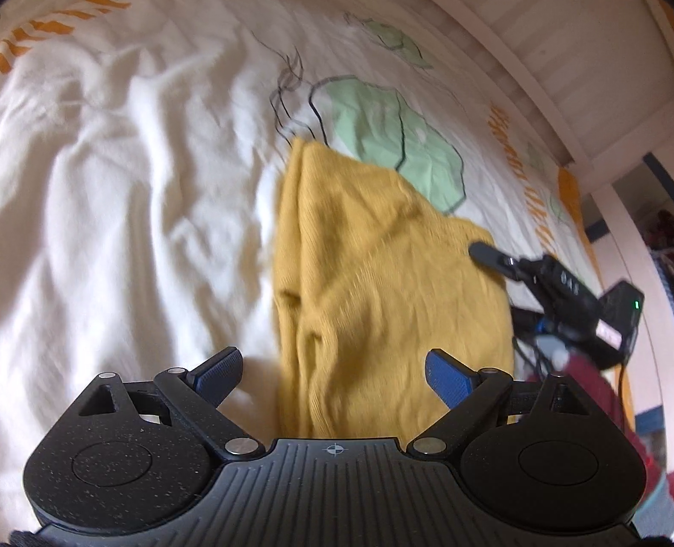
1. Is pixel (312, 115) farther from the camera than the small crosshair sign located at (333, 450)? Format: JSON
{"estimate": true}
2. how far away is the small crosshair sign located at (333, 450) from pixel (312, 115)
Report lengths in mm. Format: JSON
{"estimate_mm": 294}
3. Pixel (278, 150) and pixel (479, 200): which of them is farther from the lens? Format: JSON
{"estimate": "pixel (479, 200)"}
4. Estimate how far from the lens pixel (361, 92) is. Report lengths in mm. Format: JSON
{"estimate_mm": 370}
5. What's the distance from my viewpoint to pixel (546, 318)? Report lengths in mm. Format: JSON
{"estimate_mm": 225}
